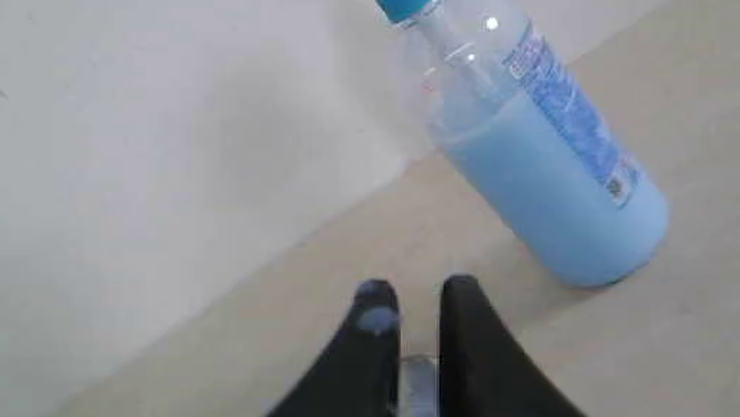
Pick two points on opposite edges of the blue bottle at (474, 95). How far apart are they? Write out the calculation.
Real size: about 7.7 cm
Edge pixels: (431, 132), (543, 39)
Size in the image = sqrt((543 - 431)^2 + (132 - 39)^2) = 146 px
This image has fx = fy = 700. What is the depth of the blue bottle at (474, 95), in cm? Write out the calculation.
Depth = focal length * real size / size in the image = 700 * 7.7 / 146 = 36.9 cm
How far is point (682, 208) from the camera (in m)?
0.44
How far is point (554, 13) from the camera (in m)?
0.65
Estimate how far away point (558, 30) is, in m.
0.66
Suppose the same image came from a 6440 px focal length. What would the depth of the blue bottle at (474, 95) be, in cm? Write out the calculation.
Depth = focal length * real size / size in the image = 6440 * 7.7 / 146 = 339.6 cm
